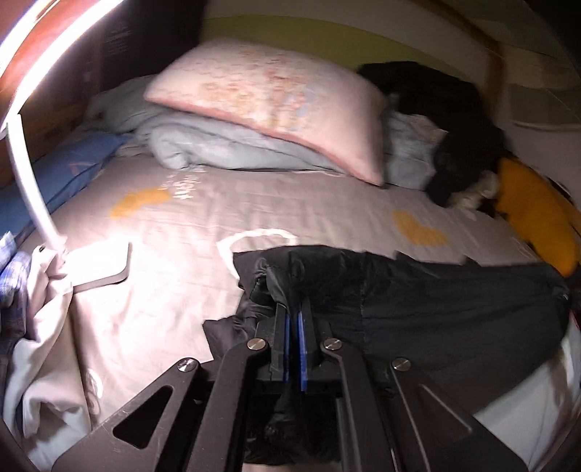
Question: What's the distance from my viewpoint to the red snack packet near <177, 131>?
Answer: no red snack packet in this image

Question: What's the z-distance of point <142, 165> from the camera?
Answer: 20.4 inches

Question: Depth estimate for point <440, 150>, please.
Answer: 19.8 inches

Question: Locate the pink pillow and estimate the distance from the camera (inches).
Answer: <276, 102>, 18.2 inches

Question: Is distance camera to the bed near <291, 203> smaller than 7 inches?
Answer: no

